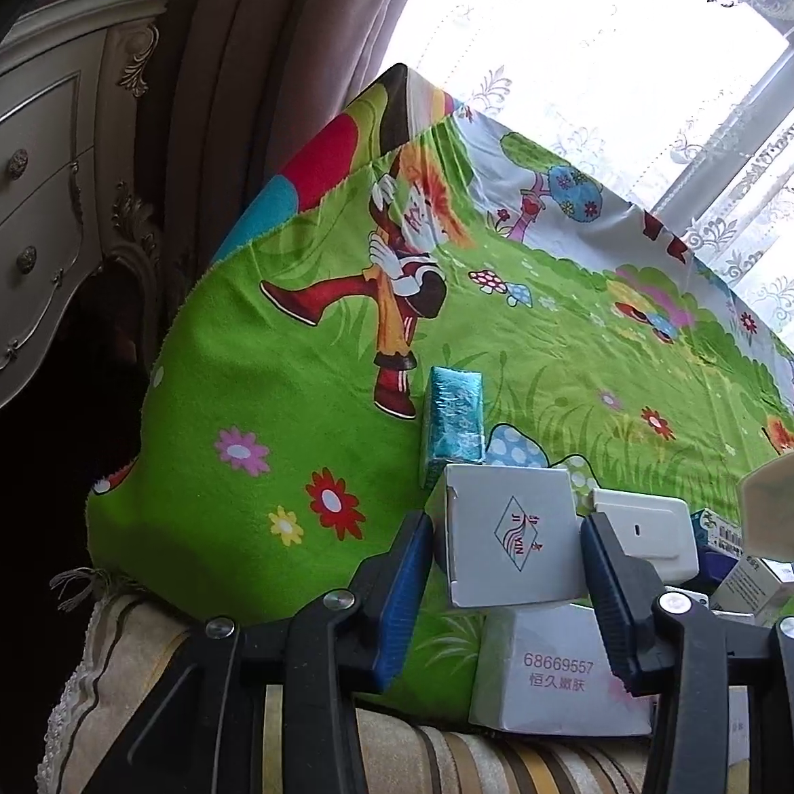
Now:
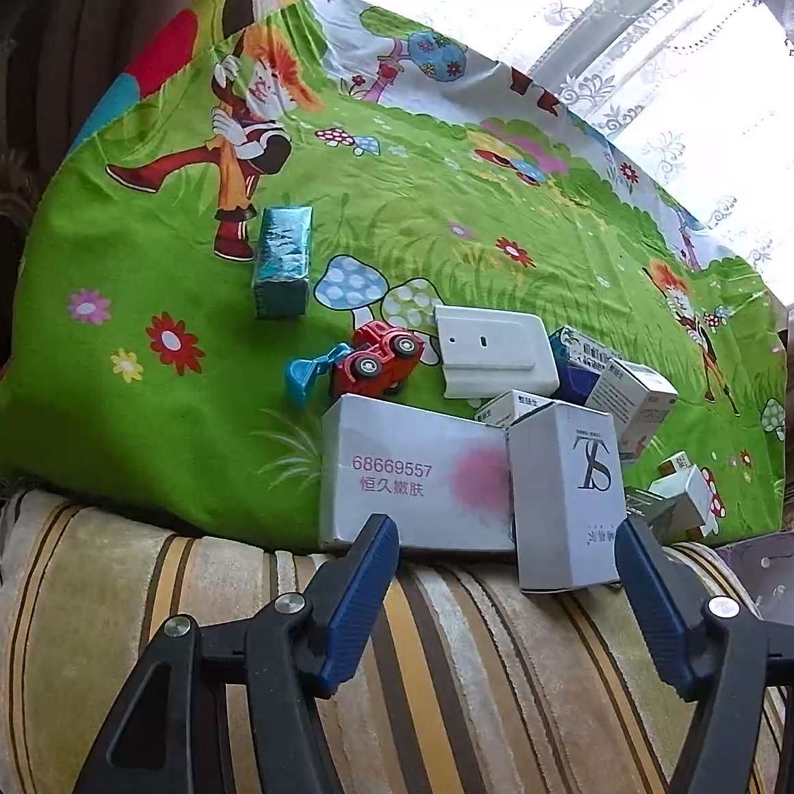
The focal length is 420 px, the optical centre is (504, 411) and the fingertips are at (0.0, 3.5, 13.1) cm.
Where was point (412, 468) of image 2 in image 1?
[577, 665]
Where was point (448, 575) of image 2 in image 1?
[590, 759]
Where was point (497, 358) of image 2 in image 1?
[648, 547]
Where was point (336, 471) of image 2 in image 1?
[507, 667]
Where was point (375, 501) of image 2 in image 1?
[541, 696]
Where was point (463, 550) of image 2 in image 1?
[609, 737]
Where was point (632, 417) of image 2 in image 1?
[762, 605]
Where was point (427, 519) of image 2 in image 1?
[585, 714]
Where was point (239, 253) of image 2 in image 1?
[401, 408]
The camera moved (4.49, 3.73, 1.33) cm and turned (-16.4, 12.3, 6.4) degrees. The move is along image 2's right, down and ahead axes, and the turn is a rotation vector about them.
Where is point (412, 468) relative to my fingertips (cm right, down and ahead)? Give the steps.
In image 1: (577, 665)
Lens distortion: too large to triangulate
Depth by eye ~ 18.0 cm
Right of the camera = (x - centre x) * depth / focal length = (412 - 504) * 18.0 / 420 = -3.9 cm
Down from the camera = (y - centre y) * depth / focal length = (468 - 411) * 18.0 / 420 = 2.4 cm
From the fingertips = (right, down, depth) - fingertips = (-3.9, 2.4, 18.0) - (0.0, 3.5, 13.1) = (-3.9, -1.1, 4.9) cm
Would the fingertips close on that exact spot? no
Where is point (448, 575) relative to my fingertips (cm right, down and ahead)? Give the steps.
In image 1: (590, 759)
Lens distortion: too large to triangulate
Depth by eye ~ 18.0 cm
Right of the camera ~ -2.5 cm
Down from the camera ~ 7.4 cm
From the fingertips = (right, down, depth) - fingertips = (-2.5, 7.4, 18.0) - (0.0, 3.5, 13.1) = (-2.5, 3.9, 4.9) cm
Would the fingertips close on that exact spot? no
